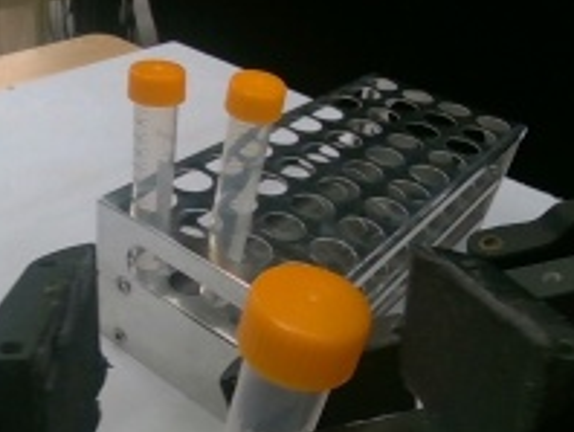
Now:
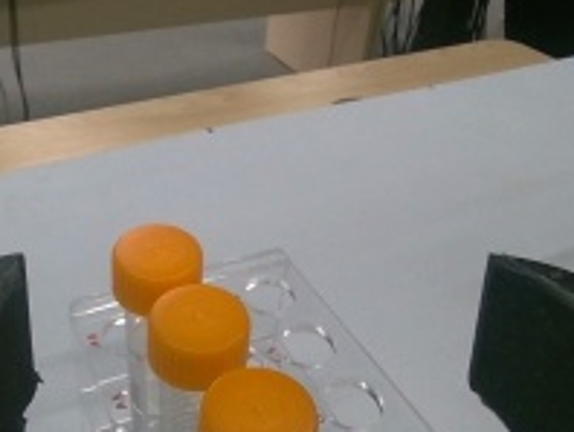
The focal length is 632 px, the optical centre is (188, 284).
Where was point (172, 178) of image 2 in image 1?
out of view
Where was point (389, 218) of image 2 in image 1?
out of view
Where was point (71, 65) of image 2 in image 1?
out of view
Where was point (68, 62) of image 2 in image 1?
out of view
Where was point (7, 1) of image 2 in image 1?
out of view
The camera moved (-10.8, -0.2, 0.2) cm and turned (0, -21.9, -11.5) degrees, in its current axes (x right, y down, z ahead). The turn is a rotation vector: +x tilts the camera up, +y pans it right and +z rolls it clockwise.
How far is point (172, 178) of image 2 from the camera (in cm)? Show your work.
In image 1: out of view, so can't triangulate
Estimated depth ~ 39.5 cm
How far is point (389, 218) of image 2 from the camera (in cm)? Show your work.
In image 1: out of view, so can't triangulate
Estimated depth ~ 36.6 cm
